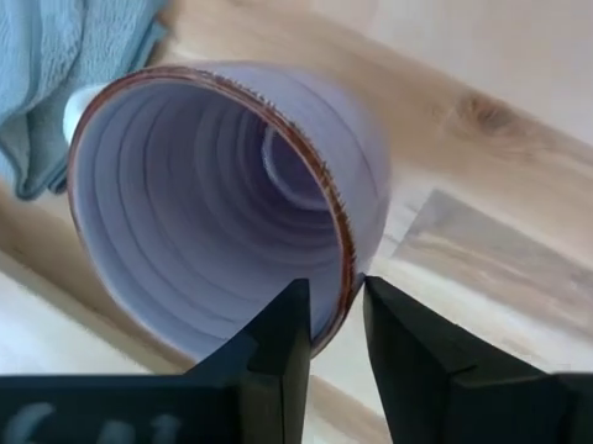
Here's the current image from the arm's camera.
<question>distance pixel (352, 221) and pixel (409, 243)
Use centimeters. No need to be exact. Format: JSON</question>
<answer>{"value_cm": 11}</answer>
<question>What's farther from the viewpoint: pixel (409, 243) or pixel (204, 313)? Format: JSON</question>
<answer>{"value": "pixel (409, 243)"}</answer>
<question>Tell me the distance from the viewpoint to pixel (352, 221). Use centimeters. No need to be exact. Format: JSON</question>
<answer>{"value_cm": 9}</answer>
